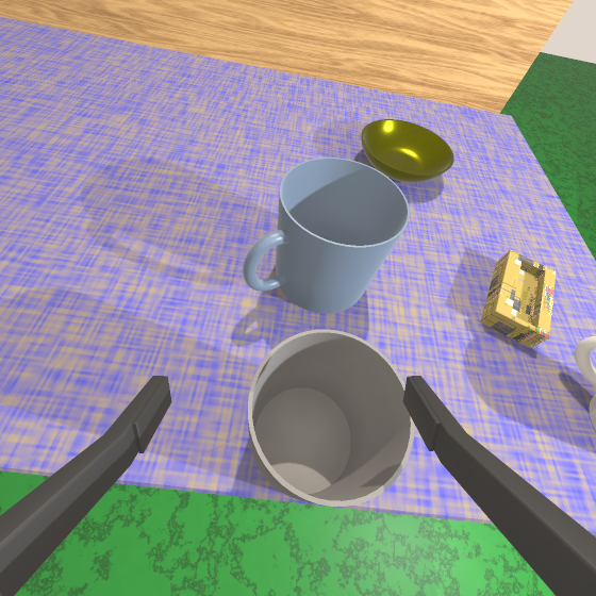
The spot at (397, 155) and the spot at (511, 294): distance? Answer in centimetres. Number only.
25.0

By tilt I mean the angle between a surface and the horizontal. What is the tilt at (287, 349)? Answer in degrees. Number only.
89

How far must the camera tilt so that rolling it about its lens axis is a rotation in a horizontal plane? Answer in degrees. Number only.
33

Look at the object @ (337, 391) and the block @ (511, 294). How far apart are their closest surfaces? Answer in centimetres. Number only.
16.9

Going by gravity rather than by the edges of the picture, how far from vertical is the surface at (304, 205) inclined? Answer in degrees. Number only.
2

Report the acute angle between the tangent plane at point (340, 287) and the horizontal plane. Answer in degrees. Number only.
88

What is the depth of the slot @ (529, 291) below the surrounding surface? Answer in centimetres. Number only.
0.9

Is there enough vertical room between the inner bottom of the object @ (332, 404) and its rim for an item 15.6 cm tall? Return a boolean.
false

